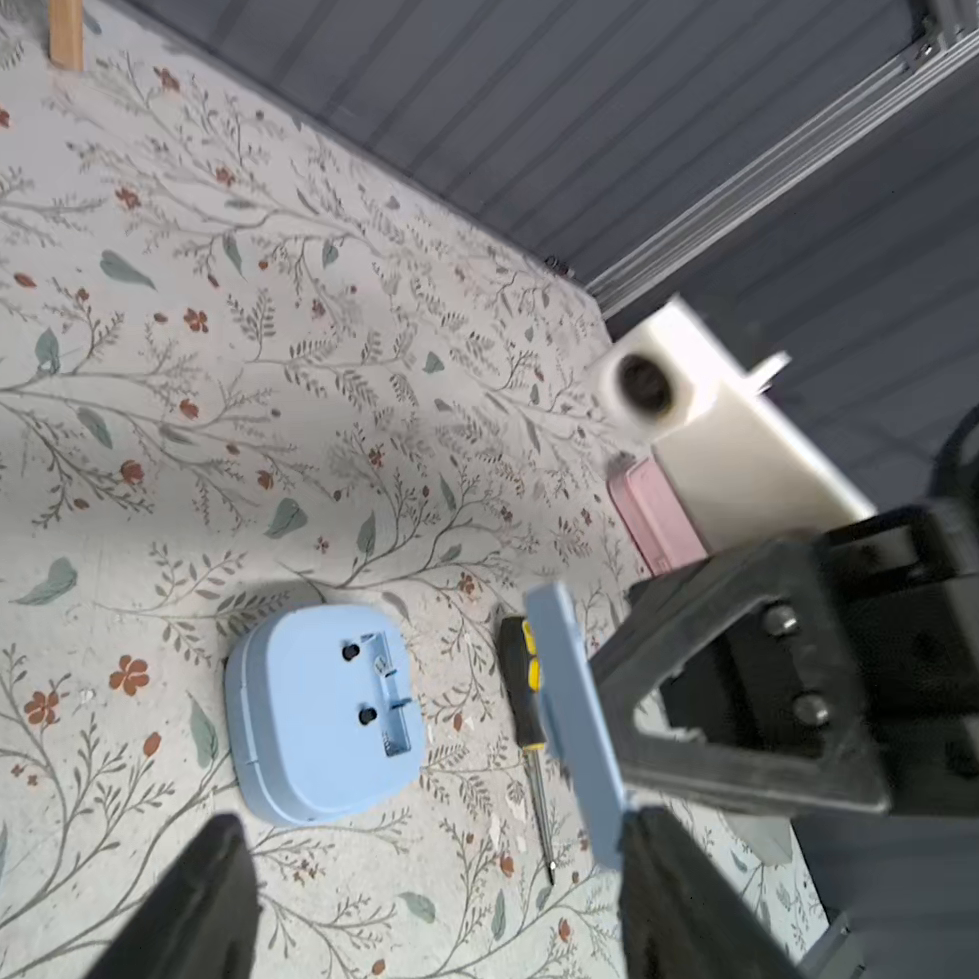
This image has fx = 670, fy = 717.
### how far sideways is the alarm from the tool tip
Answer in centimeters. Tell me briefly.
Maybe 4.9 centimeters to the left.

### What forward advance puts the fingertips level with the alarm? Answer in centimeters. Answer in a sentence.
I'd say 16.0 centimeters.

